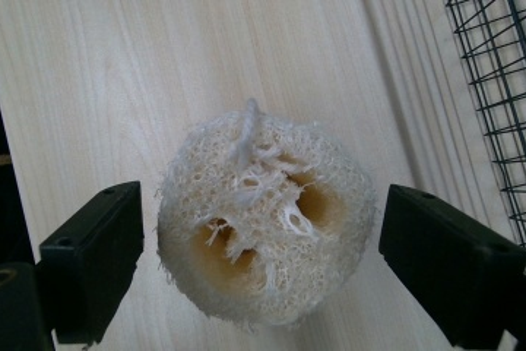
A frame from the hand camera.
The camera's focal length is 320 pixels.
What does the round pale loofah sponge measure across (cm)? Reply in plain English.
A grasp on the round pale loofah sponge requires a jaw opening of about 6.0 centimetres.

the depth at the round pale loofah sponge (cm)? Reply in plain English.
The round pale loofah sponge sits 8.8 centimetres from the camera.

